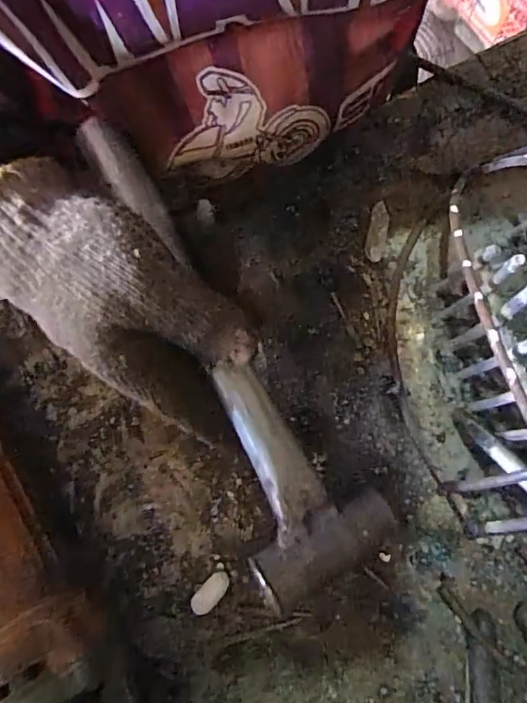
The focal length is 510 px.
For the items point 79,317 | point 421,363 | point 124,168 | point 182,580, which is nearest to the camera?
point 79,317

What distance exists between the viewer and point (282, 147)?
267mm

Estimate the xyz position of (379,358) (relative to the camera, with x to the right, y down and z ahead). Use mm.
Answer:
(70, 4, 310)

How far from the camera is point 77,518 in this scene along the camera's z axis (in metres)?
0.285

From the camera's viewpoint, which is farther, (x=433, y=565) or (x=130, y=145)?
(x=433, y=565)

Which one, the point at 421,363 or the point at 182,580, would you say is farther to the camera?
the point at 421,363

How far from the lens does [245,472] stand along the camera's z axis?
0.967ft

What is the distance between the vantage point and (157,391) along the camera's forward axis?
0.753 feet

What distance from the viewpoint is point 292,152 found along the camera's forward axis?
27.5cm

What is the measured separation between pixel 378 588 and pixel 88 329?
208 millimetres

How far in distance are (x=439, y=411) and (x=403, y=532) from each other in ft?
0.239

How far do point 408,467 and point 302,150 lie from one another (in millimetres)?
188

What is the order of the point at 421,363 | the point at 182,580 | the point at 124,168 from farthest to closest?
1. the point at 421,363
2. the point at 182,580
3. the point at 124,168

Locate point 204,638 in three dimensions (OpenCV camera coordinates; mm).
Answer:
(-31, 153, 274)

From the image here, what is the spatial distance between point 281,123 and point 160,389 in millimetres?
144

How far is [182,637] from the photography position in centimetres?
27.3

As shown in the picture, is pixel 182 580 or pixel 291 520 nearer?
pixel 291 520

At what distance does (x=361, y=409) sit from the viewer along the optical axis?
30.5 cm

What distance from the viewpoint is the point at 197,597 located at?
0.273m

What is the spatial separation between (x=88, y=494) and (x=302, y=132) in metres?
0.229

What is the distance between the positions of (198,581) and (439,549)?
13.5cm

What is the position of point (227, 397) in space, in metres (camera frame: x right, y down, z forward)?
(-0.017, 0.022, 0.243)

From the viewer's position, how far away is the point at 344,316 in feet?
1.038
